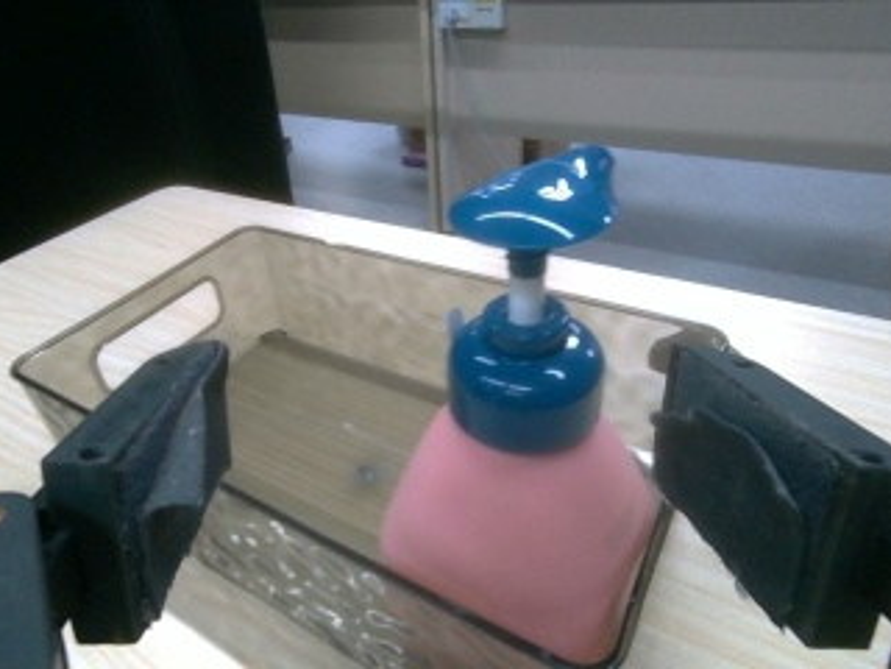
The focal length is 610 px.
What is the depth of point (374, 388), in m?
0.35
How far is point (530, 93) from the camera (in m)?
1.61
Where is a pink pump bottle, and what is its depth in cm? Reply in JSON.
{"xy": [524, 503], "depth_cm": 14.5}
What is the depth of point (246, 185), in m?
1.47
